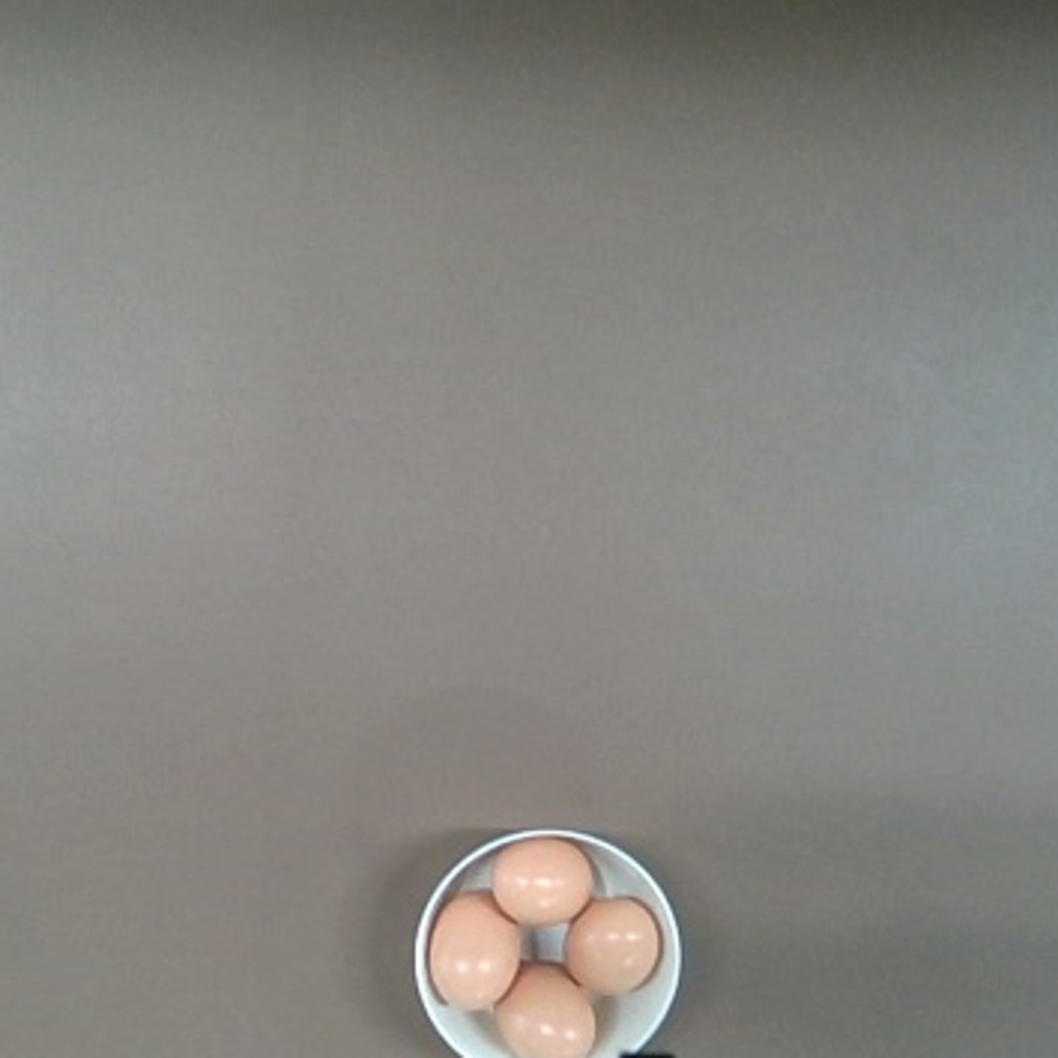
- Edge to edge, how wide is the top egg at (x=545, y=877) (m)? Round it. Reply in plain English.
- The top egg at (x=545, y=877) is approximately 0.05m in width.
